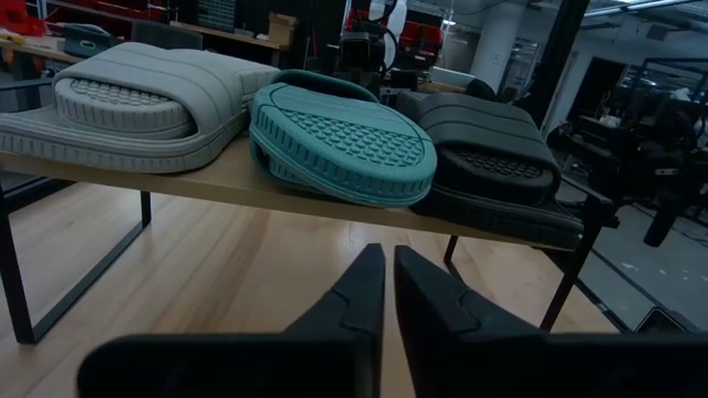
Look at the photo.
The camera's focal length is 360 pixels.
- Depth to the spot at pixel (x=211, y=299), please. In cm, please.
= 35.1
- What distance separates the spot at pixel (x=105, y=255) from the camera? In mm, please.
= 371
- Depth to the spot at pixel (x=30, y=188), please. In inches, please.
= 17.5
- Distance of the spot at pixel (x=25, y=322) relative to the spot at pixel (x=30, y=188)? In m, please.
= 0.261
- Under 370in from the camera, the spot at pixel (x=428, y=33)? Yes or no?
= Yes.
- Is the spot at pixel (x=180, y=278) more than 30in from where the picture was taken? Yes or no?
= No.
